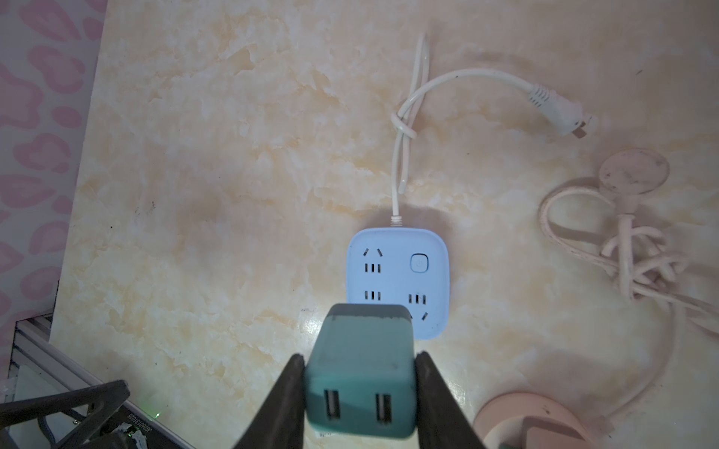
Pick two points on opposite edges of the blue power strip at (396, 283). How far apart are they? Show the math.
Physical size: about 9.7 cm
Opposite edges: (346, 283), (449, 283)
Size in pixels = 449 - 346 = 103 px
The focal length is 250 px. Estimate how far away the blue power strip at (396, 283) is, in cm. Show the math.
Depth = focal length * physical size / size in pixels = 250 * 9.7 / 103 = 23.5 cm
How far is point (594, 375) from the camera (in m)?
0.223
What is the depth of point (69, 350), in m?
0.413
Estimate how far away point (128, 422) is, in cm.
36.4
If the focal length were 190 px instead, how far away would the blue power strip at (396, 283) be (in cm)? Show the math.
Depth = focal length * physical size / size in pixels = 190 * 9.7 / 103 = 17.9 cm
